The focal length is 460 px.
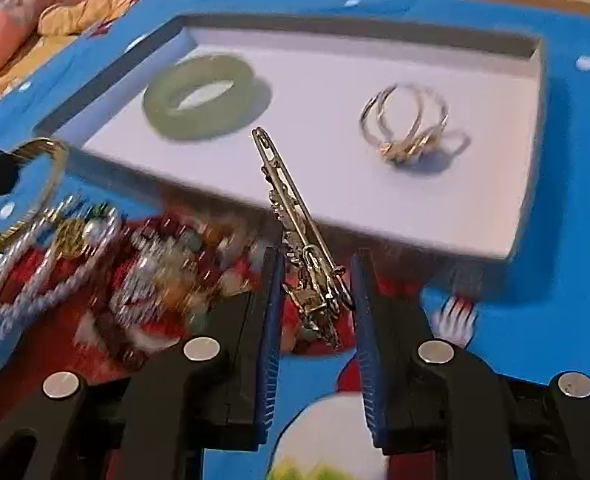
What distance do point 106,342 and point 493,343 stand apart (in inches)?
6.22

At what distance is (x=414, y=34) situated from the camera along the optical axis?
26.7 cm

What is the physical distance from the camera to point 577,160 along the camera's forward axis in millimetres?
203

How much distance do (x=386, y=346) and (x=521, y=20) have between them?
0.324 m

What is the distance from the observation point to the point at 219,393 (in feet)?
0.250

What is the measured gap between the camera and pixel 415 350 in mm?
81

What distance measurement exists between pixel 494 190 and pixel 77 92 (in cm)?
27.8

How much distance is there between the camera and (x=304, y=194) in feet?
0.739

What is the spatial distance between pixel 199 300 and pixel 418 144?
0.414 feet

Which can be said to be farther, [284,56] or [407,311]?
[284,56]

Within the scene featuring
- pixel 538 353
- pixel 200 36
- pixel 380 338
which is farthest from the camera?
pixel 200 36

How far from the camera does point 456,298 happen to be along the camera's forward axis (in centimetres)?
17.5

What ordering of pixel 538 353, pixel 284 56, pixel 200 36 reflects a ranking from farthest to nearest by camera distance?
pixel 200 36 > pixel 284 56 > pixel 538 353

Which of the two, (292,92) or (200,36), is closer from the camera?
(292,92)

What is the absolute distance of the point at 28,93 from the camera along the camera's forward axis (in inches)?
14.27

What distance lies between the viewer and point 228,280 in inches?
7.27

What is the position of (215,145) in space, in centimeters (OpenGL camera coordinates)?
(-4.7, 5.5, -26.3)

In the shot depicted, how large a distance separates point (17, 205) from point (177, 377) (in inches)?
10.21

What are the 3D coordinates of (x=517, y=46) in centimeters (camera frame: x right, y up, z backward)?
(13.7, 11.4, -23.6)

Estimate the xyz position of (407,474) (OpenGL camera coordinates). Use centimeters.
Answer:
(3.6, -8.1, -13.7)

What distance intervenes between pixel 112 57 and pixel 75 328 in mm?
291

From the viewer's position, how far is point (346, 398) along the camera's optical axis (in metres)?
0.160
